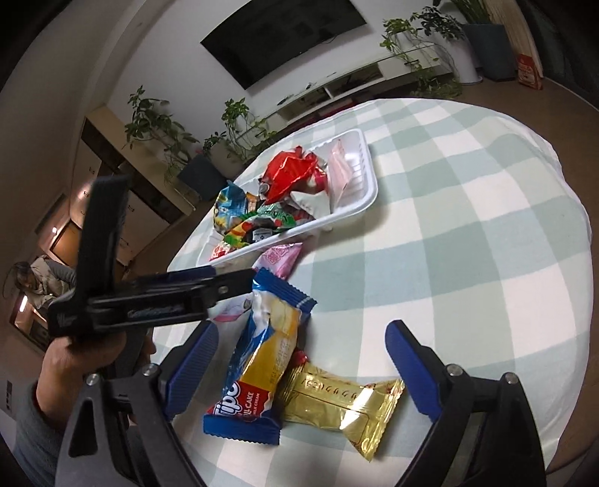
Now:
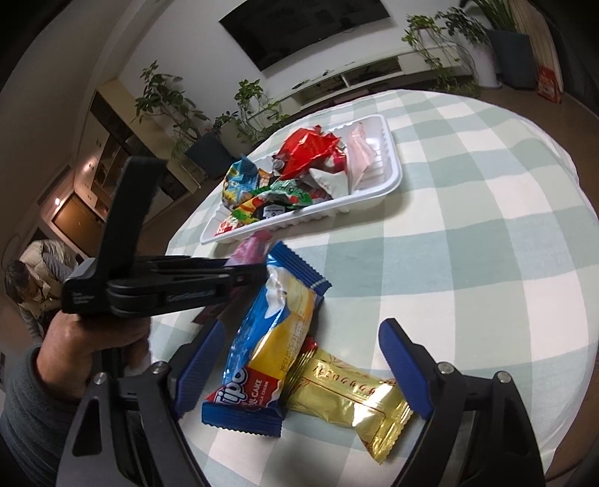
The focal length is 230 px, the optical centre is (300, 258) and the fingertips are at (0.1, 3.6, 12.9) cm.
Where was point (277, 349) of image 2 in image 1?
[265, 364]
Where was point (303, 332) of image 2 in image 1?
[289, 348]
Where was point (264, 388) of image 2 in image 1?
[256, 399]
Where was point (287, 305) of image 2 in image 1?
[270, 325]
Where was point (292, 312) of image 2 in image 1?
[276, 330]
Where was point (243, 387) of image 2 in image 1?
[238, 399]
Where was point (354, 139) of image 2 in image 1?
[334, 156]
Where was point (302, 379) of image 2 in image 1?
[294, 392]
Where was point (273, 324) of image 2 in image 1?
[260, 342]
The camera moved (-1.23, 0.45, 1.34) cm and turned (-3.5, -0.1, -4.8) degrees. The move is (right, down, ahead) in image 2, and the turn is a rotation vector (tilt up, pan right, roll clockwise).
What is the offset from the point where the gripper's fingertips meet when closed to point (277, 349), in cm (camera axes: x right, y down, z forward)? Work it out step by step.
In image 1: (265, 364)
Lens distortion: small
With the camera's turn undone = (265, 364) rotated by (3.5, 0.1, 4.8) degrees = (258, 344)
Disparity in x = 258 - 277 = -19 px
Pixels from centre = 258 - 300 = -42 px
Depth = (focal length * move right - pixels from centre * move ahead) / disparity = (230 * (-1.23) - (-42) * 1.34) / (-19) = (-282.9 - (-56.28)) / (-19) = -226.62 / (-19) = 11.9 cm
Right of the camera ≈ -1.3 cm
Down from the camera ≈ 5.0 cm
From the fingertips = (right, down, depth) - fingertips = (-1.3, 5.0, 11.9) - (0.1, 3.6, 12.9) = (-1.4, 1.4, -1.0) cm
Between the fingers? maybe
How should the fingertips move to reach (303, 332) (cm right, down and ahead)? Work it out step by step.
In image 1: (289, 348)
Lens distortion: too large to triangulate
Depth by eye ≈ 14.3 cm
Right of the camera ≈ 0.2 cm
Down from the camera ≈ 4.8 cm
From the fingertips = (right, down, depth) - fingertips = (0.2, 4.8, 14.3) - (0.1, 3.6, 12.9) = (0.1, 1.2, 1.4) cm
Between the fingers? maybe
